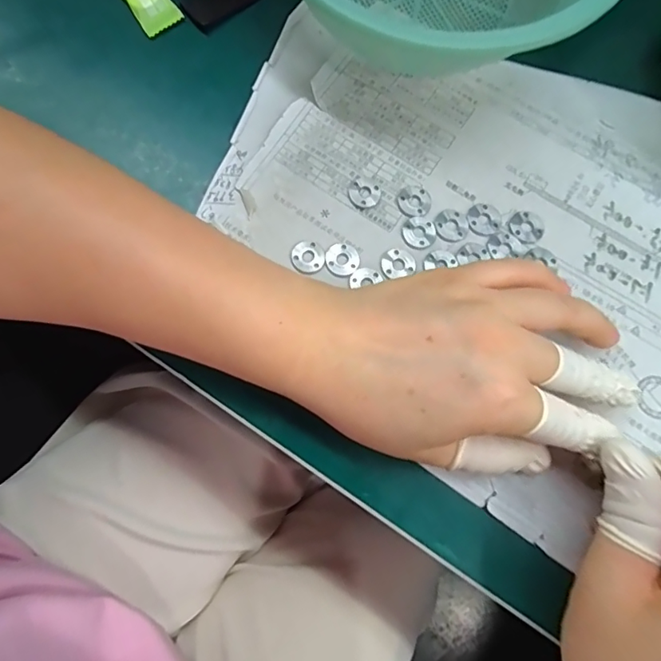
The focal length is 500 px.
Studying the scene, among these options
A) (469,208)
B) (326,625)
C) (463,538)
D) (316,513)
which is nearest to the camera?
(463,538)

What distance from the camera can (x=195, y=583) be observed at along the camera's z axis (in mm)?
431

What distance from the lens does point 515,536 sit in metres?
0.234

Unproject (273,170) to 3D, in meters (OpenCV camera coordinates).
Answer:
(-0.031, -0.086, 0.256)

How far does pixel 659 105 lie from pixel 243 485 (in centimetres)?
38.5

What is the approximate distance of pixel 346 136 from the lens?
0.261 m

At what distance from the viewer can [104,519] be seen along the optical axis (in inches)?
15.57

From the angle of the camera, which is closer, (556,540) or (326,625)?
(556,540)

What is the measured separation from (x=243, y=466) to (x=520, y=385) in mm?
285

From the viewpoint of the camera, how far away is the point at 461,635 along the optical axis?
946 millimetres

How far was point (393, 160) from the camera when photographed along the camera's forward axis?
26.3cm

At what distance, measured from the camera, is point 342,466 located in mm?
237

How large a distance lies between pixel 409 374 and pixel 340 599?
0.289 metres

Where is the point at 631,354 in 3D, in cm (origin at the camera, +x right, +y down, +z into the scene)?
(14.2, 1.0, 25.4)

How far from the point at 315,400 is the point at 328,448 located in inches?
1.65

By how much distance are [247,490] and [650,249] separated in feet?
1.086

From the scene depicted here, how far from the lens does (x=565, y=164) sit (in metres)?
0.270

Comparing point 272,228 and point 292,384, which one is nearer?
point 292,384

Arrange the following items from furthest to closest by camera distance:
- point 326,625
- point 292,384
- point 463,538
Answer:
point 326,625
point 463,538
point 292,384

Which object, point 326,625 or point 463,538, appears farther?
point 326,625

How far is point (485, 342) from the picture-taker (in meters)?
0.190

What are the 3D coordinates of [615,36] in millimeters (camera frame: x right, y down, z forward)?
(172, -180, 304)

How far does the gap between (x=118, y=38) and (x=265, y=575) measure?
0.412m
